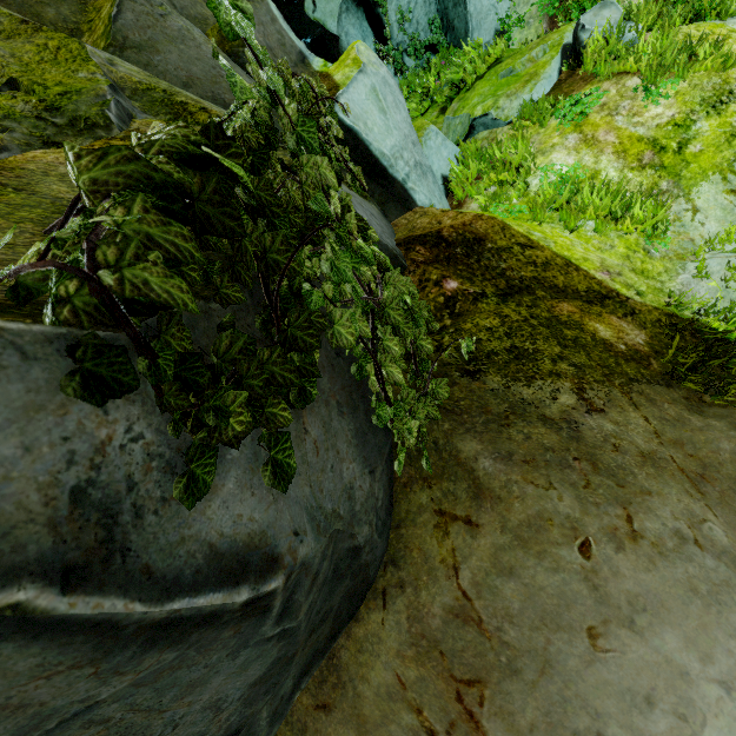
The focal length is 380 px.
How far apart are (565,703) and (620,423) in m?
1.69

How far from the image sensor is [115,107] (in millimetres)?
2199

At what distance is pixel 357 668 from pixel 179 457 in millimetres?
1688

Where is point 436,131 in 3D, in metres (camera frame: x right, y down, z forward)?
(1.15, -3.98, 6.36)

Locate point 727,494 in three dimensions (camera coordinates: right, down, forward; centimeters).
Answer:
(244, 85, 257)

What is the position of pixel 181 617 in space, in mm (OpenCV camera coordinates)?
(-436, 586, 880)

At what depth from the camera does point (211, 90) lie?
3.57m

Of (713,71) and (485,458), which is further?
(713,71)

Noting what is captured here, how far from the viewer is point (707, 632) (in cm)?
207

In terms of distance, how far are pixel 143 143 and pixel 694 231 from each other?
597 centimetres

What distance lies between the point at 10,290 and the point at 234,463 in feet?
2.16

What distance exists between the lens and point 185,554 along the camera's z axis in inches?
35.4

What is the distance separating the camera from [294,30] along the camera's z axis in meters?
23.4

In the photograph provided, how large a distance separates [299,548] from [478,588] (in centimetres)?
120

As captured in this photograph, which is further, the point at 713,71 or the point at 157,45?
the point at 713,71

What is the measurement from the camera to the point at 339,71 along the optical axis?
180 inches

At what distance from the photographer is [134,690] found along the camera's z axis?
0.96m

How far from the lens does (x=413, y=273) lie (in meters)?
3.15

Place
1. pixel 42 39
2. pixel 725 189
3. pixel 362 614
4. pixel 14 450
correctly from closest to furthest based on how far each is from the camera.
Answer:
1. pixel 14 450
2. pixel 362 614
3. pixel 42 39
4. pixel 725 189

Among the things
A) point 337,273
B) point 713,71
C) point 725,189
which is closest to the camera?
point 337,273

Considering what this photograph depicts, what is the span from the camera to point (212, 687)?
46.0 inches

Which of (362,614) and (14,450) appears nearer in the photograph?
(14,450)

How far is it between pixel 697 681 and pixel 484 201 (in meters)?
5.30
